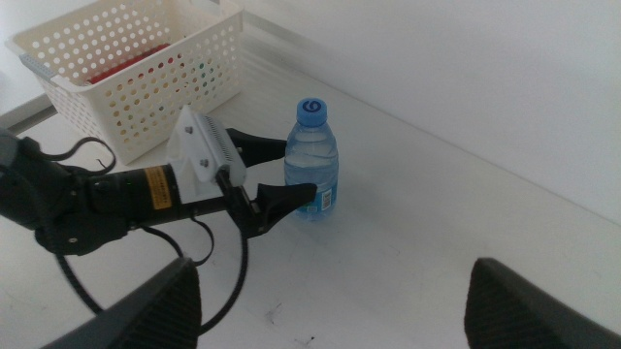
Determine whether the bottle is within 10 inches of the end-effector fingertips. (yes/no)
no
